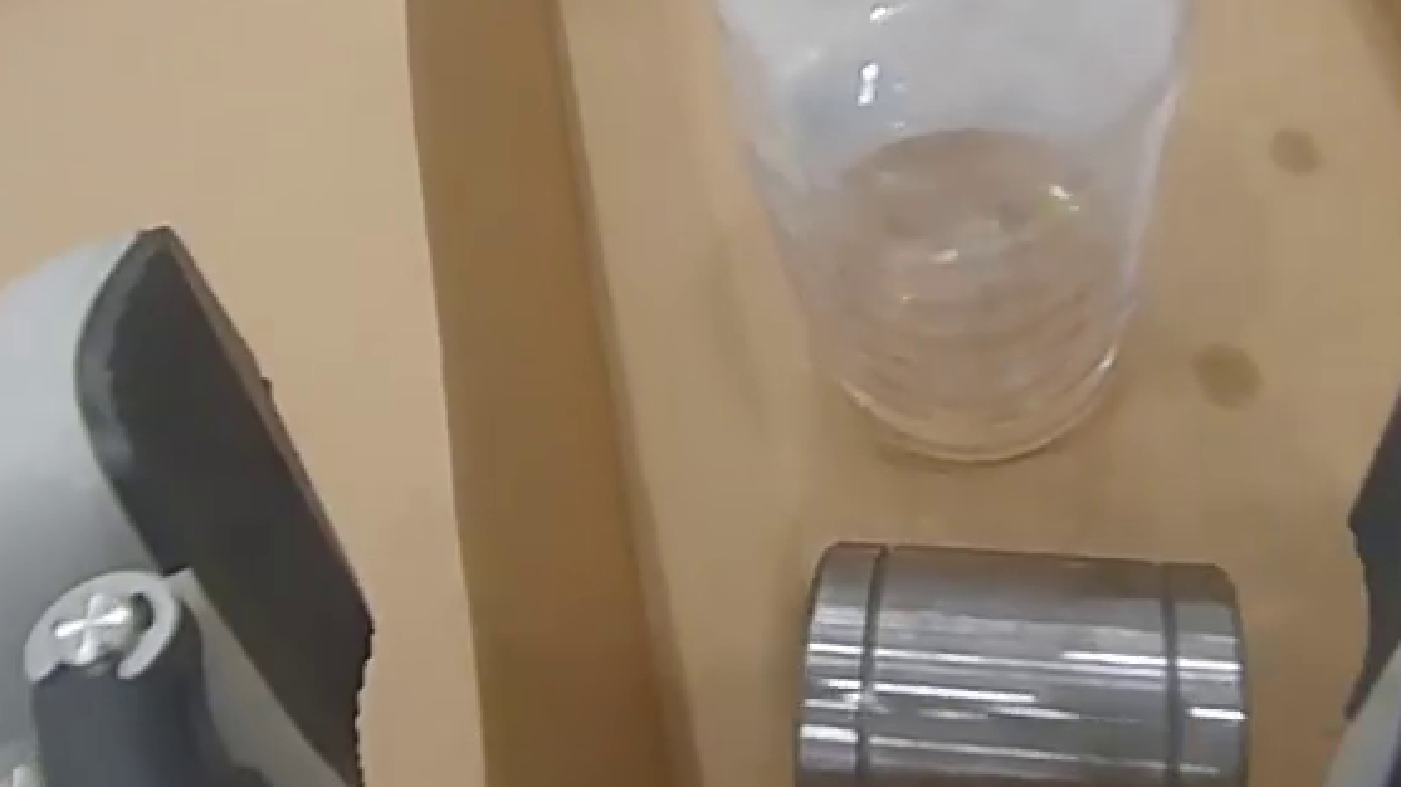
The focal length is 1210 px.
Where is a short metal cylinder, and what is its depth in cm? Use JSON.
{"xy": [1017, 720], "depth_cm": 18.6}
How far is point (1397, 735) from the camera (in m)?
0.081
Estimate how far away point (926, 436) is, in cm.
23.8
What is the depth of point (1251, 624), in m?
0.232
